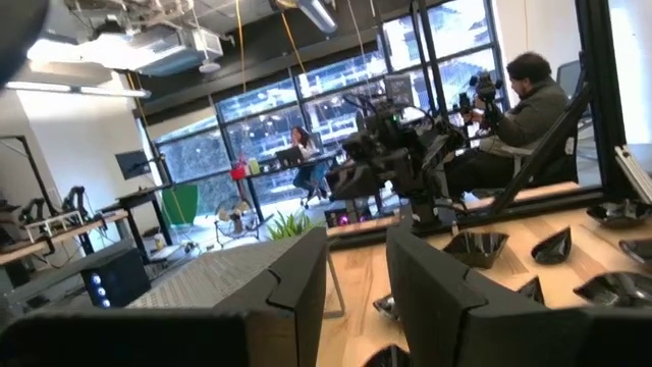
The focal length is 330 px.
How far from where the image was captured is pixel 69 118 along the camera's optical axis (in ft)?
12.344

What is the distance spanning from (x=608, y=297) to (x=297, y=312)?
44.1 centimetres

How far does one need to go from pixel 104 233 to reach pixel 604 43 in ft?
13.777

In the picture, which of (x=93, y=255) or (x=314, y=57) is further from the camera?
(x=314, y=57)

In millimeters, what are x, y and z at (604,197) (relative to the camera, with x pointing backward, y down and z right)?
(-623, 20, 528)

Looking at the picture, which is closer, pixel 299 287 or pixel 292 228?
pixel 299 287

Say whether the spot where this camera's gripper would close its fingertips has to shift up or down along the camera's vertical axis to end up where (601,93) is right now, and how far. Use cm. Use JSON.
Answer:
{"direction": "up", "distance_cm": 18.7}

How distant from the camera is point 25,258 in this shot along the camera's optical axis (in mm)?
2790

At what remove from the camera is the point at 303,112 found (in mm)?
4314

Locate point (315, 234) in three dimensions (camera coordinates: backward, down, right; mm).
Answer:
(-100, 15, -4)

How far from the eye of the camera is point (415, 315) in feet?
0.269

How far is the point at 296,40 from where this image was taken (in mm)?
4157

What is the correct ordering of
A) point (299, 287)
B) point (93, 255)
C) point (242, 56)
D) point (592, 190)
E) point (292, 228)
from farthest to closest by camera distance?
1. point (242, 56)
2. point (93, 255)
3. point (592, 190)
4. point (292, 228)
5. point (299, 287)

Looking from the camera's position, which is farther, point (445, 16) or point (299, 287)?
point (445, 16)

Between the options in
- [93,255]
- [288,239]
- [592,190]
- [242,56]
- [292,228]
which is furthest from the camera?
[242,56]

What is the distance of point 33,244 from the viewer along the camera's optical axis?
2688 mm

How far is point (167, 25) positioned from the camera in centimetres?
345.7

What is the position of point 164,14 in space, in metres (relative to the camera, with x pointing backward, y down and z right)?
(-3.337, -1.755, -1.671)

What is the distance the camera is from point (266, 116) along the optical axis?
4405mm

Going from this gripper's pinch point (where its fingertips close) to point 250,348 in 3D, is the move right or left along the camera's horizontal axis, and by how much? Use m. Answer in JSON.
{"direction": "left", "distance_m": 0.019}

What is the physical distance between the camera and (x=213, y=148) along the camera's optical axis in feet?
15.046

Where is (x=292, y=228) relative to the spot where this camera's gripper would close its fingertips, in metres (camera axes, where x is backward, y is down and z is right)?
(-0.434, 0.050, -0.068)

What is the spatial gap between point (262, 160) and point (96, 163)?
196.4 cm

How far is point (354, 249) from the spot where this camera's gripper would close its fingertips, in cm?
66.3

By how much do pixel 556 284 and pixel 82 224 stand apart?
393.1 cm

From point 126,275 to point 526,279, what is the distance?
137.34 inches

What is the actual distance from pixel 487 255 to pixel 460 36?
398.8cm
